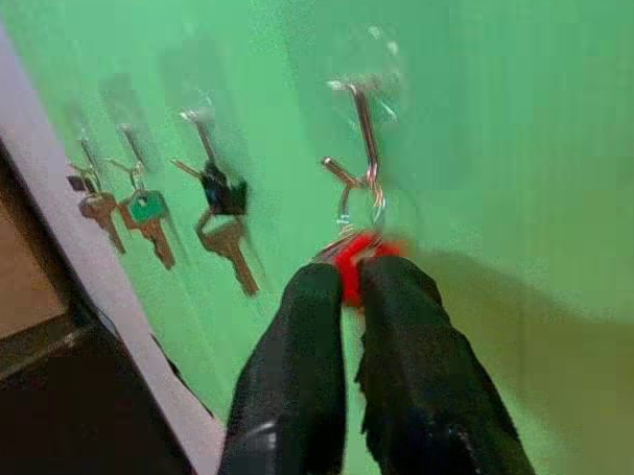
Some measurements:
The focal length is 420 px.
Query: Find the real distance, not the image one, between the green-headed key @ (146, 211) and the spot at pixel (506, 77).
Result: 20.8 centimeters
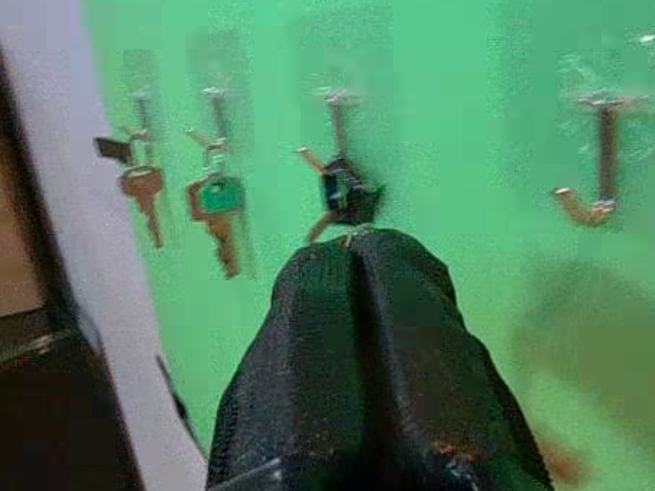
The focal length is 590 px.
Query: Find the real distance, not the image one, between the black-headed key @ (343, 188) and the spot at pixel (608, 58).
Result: 8.4 centimeters
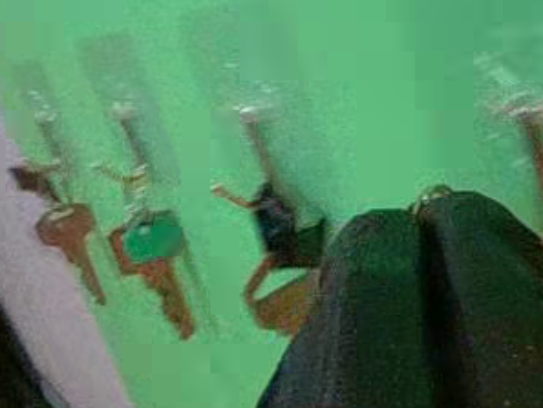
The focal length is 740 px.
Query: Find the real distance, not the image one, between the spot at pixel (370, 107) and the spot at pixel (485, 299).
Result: 7.4 centimeters
